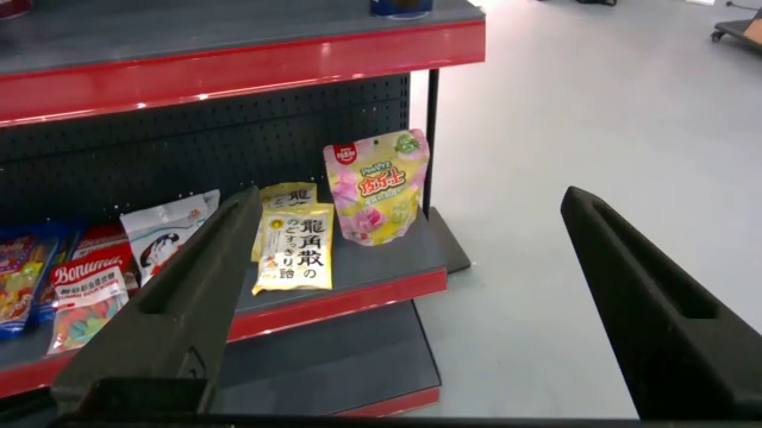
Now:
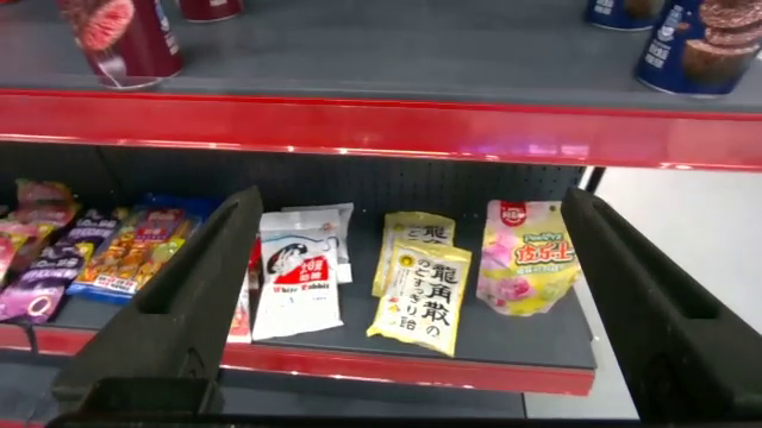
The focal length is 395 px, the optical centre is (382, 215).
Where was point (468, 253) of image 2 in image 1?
[330, 205]
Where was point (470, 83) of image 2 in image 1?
[246, 33]
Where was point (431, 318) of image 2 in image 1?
[306, 263]
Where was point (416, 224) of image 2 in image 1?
[281, 193]
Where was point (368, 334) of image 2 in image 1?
[254, 293]
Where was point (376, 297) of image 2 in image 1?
[256, 262]
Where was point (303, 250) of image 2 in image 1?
[174, 238]
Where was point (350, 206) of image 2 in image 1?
[216, 192]
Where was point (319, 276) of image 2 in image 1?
hidden
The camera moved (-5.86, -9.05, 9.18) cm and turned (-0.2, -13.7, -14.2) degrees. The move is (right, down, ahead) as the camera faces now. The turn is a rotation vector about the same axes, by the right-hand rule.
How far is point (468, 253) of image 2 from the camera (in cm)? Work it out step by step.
Same point in image 1: (330, 205)
Lens distortion: small
Without the rotation = (330, 205) rotated by (0.2, 13.7, 14.2) degrees = (428, 203)
Shift in y = 203 - 253 = -50 px
Pixels from centre = 203 - 215 = -12 px
Depth = (focal length * move down - pixels from centre * move ahead) / shift = (395 * (-9.05) - (-12) * 9.18) / (-50) = (-3574.75 - (-110.16)) / (-50) = -3464.59 / (-50) = 69.3 cm
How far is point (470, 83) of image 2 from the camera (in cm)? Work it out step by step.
Same point in image 1: (246, 33)
Lens distortion: small
Without the rotation = (246, 33) rotated by (0.2, 13.7, 14.2) degrees = (391, 23)
Shift in x = 391 - 470 = -79 px
Pixels from centre = 391 - 382 = 9 px
Depth = (focal length * move right - pixels from centre * move ahead) / shift = (395 * (-5.86) - 9 * 9.18) / (-79) = (-2314.7 - 82.62) / (-79) = -2397.32 / (-79) = 30.3 cm
